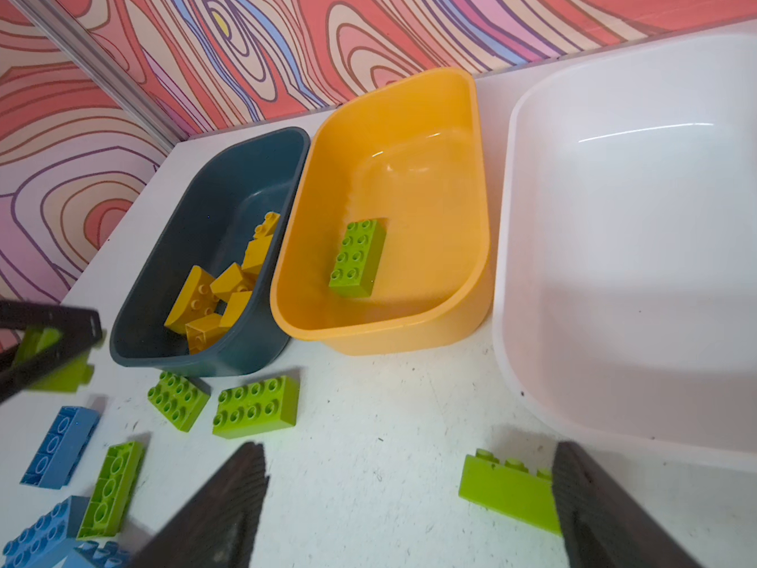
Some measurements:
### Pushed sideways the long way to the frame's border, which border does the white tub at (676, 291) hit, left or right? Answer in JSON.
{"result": "left"}

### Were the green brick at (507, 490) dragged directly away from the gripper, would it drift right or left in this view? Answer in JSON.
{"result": "right"}

